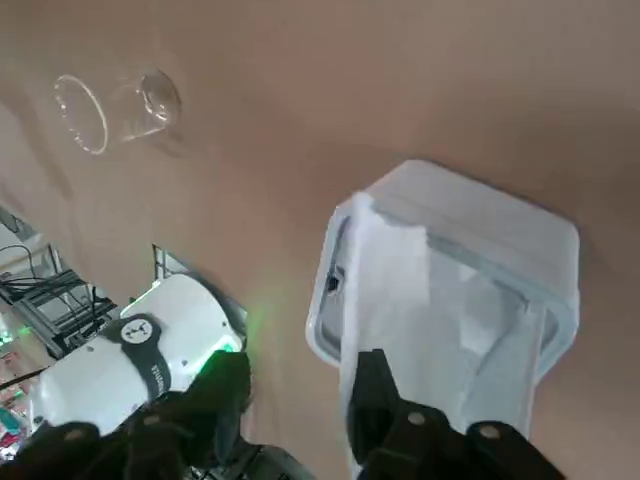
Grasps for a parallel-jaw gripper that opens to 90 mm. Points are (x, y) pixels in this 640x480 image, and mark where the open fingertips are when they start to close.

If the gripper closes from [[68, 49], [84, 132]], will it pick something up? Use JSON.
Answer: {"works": false, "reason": "misses"}

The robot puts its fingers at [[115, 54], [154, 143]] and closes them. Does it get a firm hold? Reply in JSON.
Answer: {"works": false, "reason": "slips"}

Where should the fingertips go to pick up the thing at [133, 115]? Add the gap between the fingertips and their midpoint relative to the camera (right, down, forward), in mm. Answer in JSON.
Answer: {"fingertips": [[95, 64], [129, 151]], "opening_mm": 90, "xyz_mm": [-224, -144, 409]}

